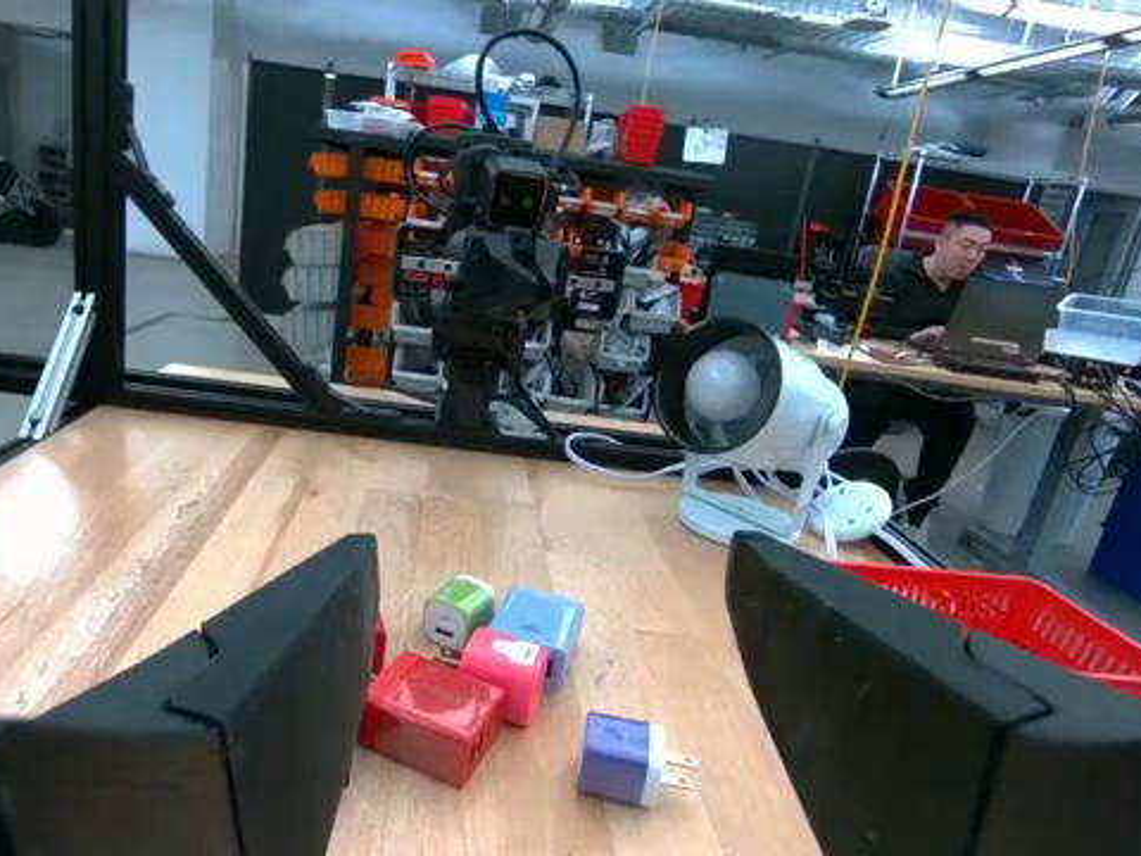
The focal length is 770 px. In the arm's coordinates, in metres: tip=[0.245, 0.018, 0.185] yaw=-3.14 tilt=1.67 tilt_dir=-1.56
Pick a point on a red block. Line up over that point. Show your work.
Red block: pixel (433, 709)
Spot straight below the gripper: below the picture
Error right in the picture ≈ -0.009 m
Error up in the picture ≈ 0.191 m
Picture right, in the arm's axes = (cos(yaw), sin(yaw)) = (cos(-3.14), sin(-3.14)) = (-1.000, -0.002)
Picture up, in the arm's axes = (-sin(yaw), cos(yaw)) = (0.002, -1.000)
Move = error right × picture right + error up × picture up = -0.009 × (-1.000, -0.002) + 0.191 × (0.002, -1.000) = (0.009, -0.191) m
Goal = tip + move = (0.245, 0.018) + (0.009, -0.191) = (0.254, -0.173) m
Length of the move = √(0.009² + (-0.191)²) = 0.191 m
Lined up before moving (within 0.02 m)? 0.191 ≥ 0.02, so no
